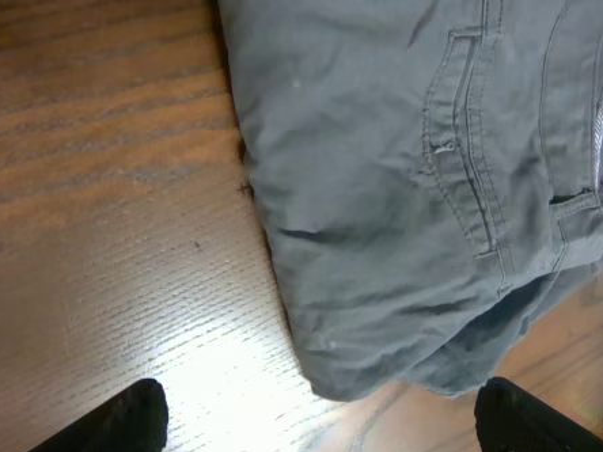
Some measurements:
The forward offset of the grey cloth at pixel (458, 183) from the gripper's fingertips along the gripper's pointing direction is 19.0 cm.
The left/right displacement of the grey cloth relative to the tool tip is 8.3 cm to the right.
